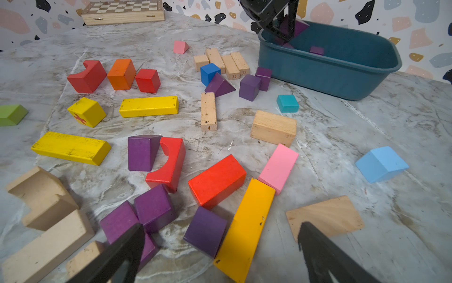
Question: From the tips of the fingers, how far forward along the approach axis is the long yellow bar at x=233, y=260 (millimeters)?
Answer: ~18 mm

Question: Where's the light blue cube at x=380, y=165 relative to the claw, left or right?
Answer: Right

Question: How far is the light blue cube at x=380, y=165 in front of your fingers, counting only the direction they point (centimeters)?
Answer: ~9.4 cm

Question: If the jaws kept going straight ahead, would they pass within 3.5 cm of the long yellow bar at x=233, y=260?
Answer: Nope

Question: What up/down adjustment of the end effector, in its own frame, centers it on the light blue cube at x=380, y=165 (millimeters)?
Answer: Down: 21 mm

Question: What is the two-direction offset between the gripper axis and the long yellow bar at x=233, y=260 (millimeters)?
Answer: Right: 8 mm, down: 63 mm

